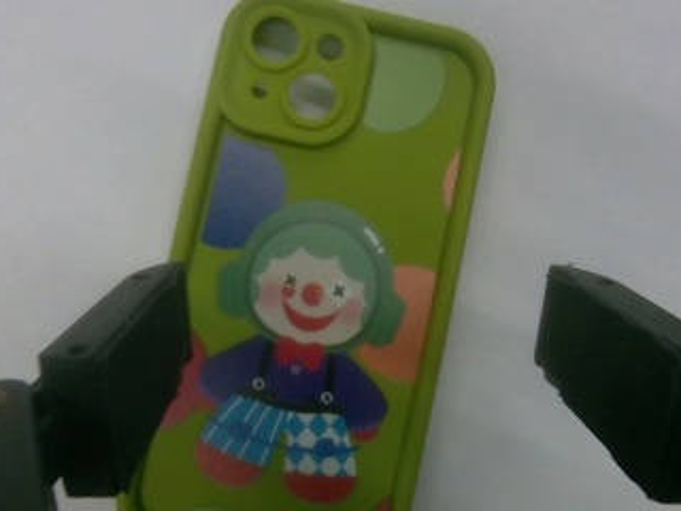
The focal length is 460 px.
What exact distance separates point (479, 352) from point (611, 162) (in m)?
0.071

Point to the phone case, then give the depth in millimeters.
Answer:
(328,265), 126 millimeters

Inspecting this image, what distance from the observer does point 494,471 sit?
13.4cm

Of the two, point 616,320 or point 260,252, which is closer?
point 616,320

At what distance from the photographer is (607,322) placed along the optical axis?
0.251 feet

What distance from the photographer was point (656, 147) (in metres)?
0.144

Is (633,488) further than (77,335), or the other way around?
(633,488)

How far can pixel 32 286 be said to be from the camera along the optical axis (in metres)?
0.132

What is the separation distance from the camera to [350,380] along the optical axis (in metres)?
0.125

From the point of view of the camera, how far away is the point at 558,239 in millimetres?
140

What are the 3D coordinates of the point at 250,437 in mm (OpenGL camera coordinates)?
(-24, -49, -123)

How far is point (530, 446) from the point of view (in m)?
0.136

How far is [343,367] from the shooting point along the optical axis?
12.5 cm

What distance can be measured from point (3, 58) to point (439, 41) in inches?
5.08

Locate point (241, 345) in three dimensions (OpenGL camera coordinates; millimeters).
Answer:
(-27, -24, -124)

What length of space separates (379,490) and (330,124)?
100 mm

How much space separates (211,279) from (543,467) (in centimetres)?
10.9

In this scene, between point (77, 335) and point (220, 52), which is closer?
point (77, 335)
